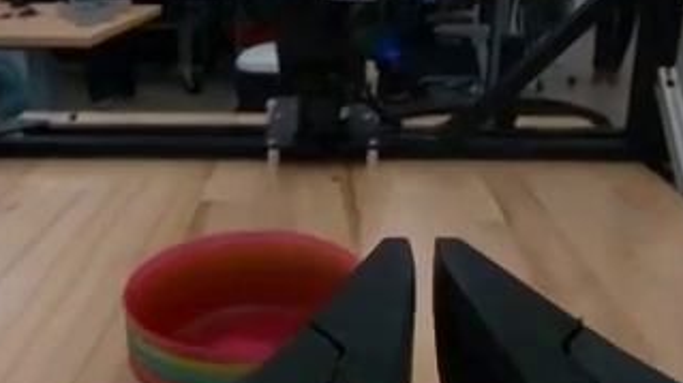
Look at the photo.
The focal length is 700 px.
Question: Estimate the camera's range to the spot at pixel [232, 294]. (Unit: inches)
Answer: 16 in

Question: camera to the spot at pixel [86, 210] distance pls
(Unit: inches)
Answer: 25 in

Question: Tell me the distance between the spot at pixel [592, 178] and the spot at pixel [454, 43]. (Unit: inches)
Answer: 95 in

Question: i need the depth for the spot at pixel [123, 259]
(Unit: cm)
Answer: 55 cm

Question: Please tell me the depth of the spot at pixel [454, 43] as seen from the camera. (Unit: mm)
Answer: 3034 mm

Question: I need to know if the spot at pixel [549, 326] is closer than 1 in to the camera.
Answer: No

